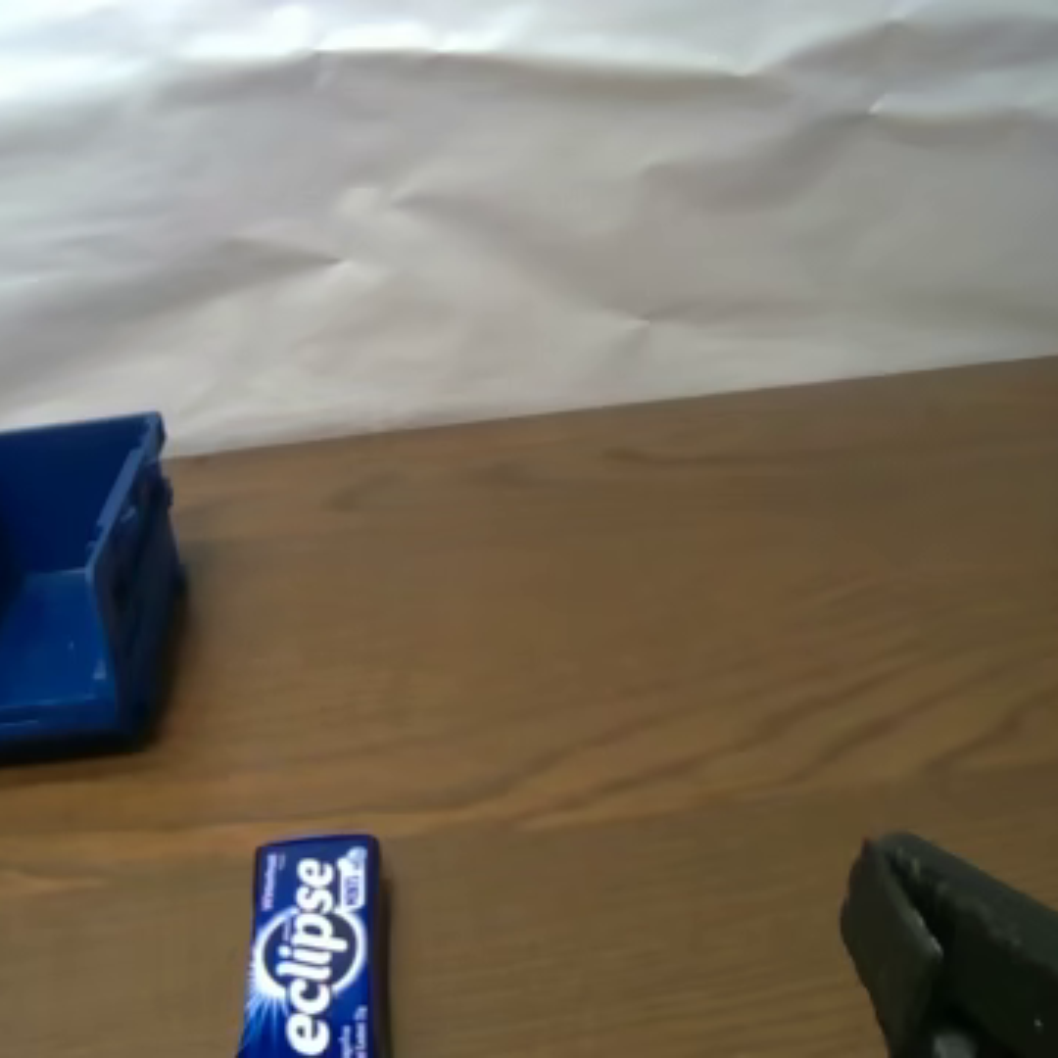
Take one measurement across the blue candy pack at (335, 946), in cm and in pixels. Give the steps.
Real size ~ 3.7 cm
Opposite edges: (251, 946), (383, 946)
Size in the image = 383 - 251 = 132 px
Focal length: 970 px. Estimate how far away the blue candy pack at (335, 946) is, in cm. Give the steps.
Distance = focal length * real size / size in the image = 970 * 3.7 / 132 = 27.2 cm
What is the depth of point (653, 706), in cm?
37.3
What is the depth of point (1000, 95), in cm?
54.5
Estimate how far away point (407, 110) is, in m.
0.527
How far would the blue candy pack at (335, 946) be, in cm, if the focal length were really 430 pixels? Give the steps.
Distance = focal length * real size / size in the image = 430 * 3.7 / 132 = 12.1 cm
